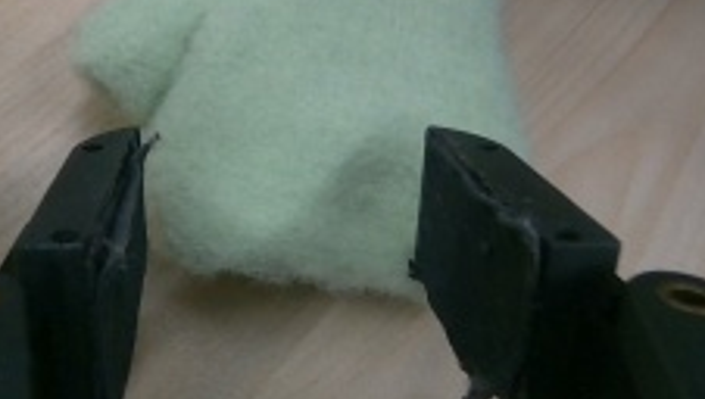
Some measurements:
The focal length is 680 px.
Input: The spot at (51,160) is further than the spot at (481,229) by how much in cm?
Output: 4.2 cm
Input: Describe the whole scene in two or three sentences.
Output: A soft, fuzzy, pale green item that looks like a mitten lies on a light surface with a wood-grain pattern. Two dark gripper jaws reach in from the left and right edges of the view, one on each side of its lower end.
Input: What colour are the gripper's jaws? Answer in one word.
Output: Black
Input: The spot at (678,4) — depth in cm?
Output: 17.7 cm
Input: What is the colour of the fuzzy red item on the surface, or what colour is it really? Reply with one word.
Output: Green
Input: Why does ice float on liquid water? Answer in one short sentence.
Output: Ice floats because it is less dense than liquid water.
